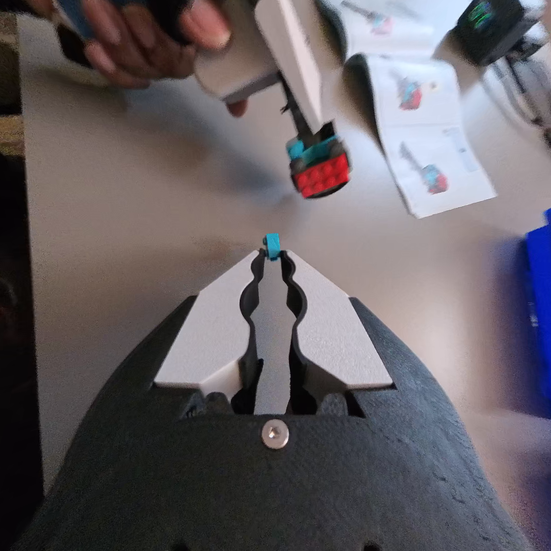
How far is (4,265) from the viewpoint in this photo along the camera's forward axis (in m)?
0.133

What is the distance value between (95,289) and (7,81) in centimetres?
19.7

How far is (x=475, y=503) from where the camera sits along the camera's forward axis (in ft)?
0.145

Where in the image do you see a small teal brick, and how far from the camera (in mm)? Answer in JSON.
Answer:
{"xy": [272, 245], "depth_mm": 148}

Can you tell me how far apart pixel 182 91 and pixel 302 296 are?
20.3cm

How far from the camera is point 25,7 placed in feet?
0.435

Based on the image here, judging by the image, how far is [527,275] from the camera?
0.807ft

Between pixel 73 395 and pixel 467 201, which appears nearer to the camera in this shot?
pixel 73 395

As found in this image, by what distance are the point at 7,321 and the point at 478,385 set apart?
1.093 feet

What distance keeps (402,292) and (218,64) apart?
20.4cm

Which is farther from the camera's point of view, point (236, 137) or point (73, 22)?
point (236, 137)

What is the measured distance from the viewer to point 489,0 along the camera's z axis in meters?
0.293

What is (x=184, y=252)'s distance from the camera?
6.21 inches

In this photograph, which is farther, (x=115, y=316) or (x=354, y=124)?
(x=354, y=124)

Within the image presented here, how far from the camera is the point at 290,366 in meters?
0.151

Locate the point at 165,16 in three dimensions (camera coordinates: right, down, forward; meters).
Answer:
(-0.051, -0.120, 0.107)

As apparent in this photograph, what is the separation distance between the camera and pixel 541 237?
240 millimetres

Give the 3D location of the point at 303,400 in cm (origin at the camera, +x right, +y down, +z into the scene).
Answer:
(1.9, 8.4, 15.4)
